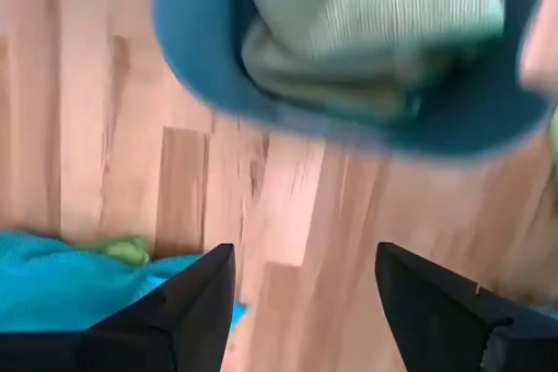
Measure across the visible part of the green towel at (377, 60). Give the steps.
Actual size ~ 15.2 cm
Edges: (243, 60), (471, 60)
Size in pixels = 471 - 243 = 228 px
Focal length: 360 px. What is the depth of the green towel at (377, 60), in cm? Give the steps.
Depth = focal length * actual size / size in pixels = 360 * 15.2 / 228 = 24.0 cm
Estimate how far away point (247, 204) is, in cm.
30.2
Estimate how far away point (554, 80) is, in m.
0.262
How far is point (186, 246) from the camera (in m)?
0.316
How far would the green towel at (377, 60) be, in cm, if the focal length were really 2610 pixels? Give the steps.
Depth = focal length * actual size / size in pixels = 2610 * 15.2 / 228 = 174.0 cm
